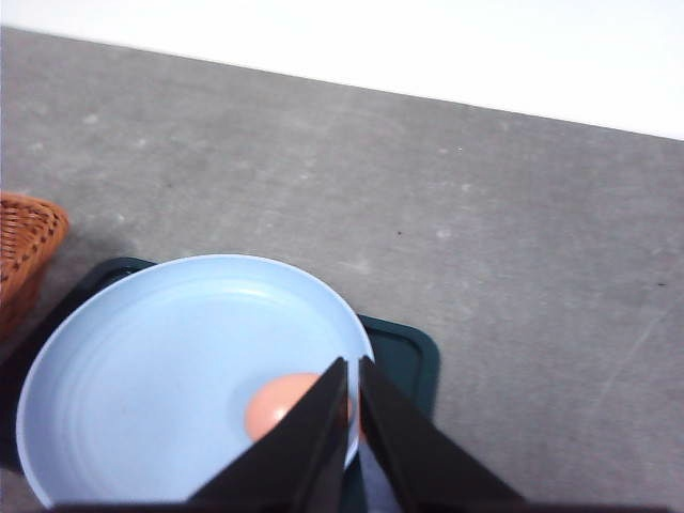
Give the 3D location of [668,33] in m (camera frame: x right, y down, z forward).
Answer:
(0.357, -0.250, 0.543)

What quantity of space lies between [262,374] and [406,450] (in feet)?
0.812

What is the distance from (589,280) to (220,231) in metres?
0.320

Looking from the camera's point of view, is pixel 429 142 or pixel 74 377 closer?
pixel 74 377

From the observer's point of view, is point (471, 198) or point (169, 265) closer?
point (169, 265)

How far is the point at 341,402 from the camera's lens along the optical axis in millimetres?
97

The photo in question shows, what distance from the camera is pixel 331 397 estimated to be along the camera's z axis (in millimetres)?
98

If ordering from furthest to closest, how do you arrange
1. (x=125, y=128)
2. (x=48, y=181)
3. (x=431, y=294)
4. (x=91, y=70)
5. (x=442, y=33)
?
(x=91, y=70)
(x=442, y=33)
(x=125, y=128)
(x=48, y=181)
(x=431, y=294)

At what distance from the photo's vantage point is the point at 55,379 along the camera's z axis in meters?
0.285

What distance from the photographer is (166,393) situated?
11.72 inches

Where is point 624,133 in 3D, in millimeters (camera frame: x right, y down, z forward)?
(347, -155, 617)

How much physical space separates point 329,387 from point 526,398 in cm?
26.1

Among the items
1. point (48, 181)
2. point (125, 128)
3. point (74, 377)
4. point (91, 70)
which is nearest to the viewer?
point (74, 377)

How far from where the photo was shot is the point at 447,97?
0.647 m

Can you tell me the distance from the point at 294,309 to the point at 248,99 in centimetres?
36.6

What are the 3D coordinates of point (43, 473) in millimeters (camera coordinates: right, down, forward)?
(-156, 111, 245)

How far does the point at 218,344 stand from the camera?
326 millimetres

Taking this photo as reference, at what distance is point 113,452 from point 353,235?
247 mm

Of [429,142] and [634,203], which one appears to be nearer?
[634,203]

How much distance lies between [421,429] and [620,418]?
0.294 m

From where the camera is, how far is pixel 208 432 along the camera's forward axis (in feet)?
0.925

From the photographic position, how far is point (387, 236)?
1.429 ft

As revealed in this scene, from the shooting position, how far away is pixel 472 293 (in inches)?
15.41
